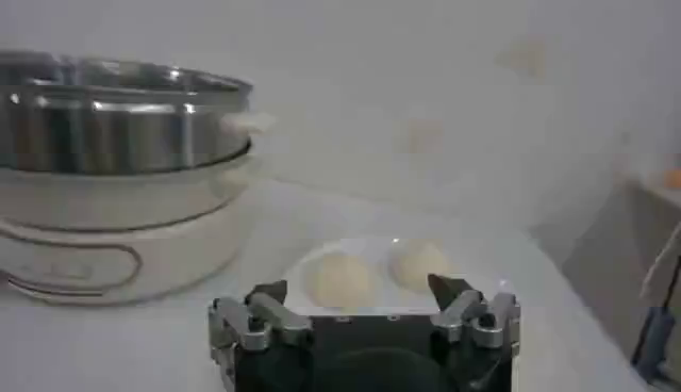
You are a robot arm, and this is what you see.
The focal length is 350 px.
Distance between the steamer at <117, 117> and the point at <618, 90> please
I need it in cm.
Roughly 75 cm in a straight line.

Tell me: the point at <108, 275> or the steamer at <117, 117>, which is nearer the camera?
The steamer at <117, 117>, by the look of it.

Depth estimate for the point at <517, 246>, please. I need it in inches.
Close to 23 in.

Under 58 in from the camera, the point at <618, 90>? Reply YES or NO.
YES

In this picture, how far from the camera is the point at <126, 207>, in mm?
318 mm.

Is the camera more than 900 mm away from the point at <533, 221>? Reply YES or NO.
NO

